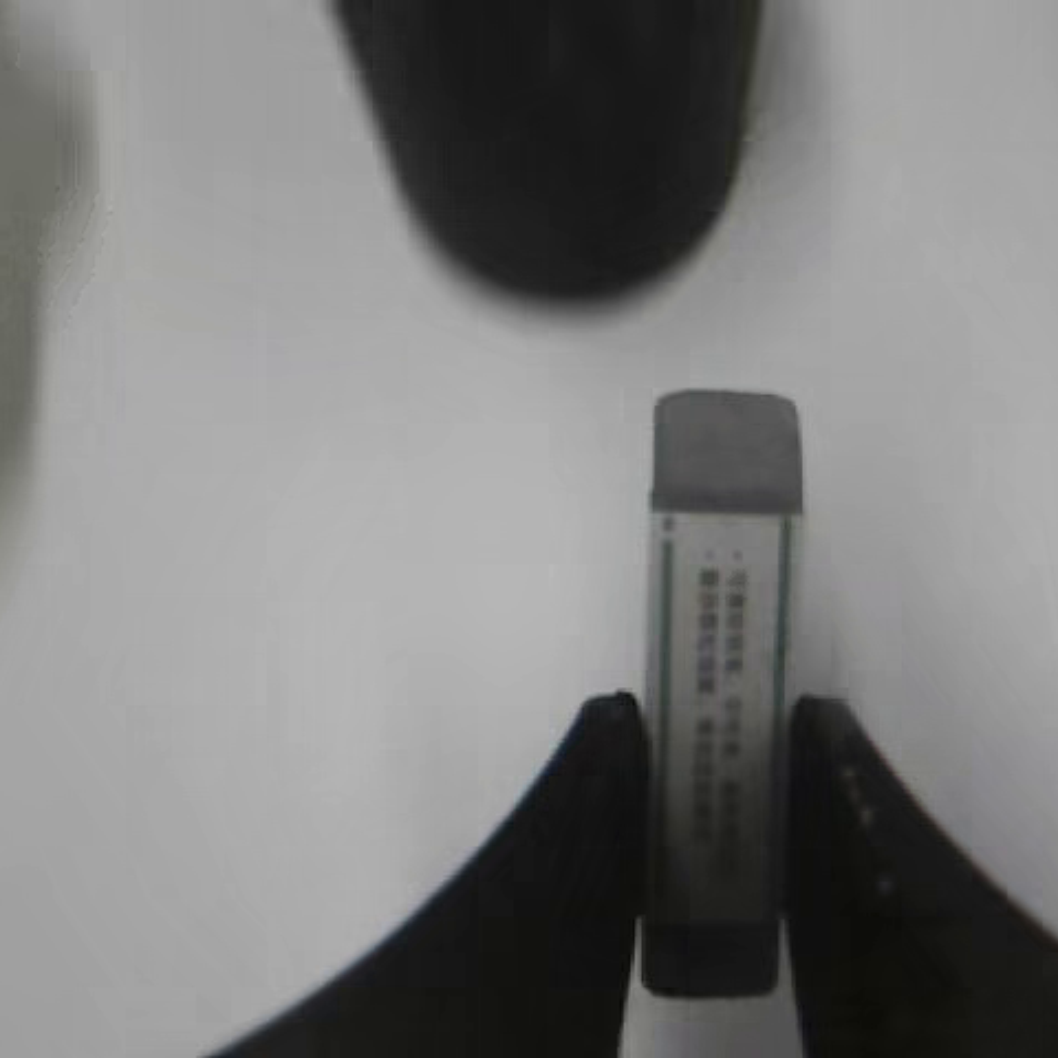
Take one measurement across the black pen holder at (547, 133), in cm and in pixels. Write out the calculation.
Actual size ~ 6.7 cm
Opposite edges: (386, 149), (739, 149)
Size in the image = 739 - 386 = 353 px
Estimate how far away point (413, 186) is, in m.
0.213
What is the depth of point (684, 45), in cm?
16.2
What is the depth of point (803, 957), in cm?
10.5
